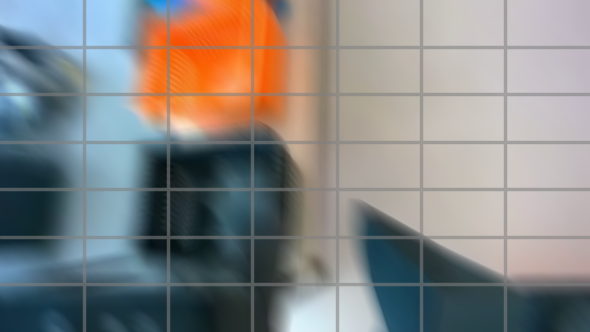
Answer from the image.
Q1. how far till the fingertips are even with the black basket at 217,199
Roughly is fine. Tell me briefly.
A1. About 21 cm along the axis.

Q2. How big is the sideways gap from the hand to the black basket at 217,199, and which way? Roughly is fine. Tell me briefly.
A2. Maybe 10 cm left.

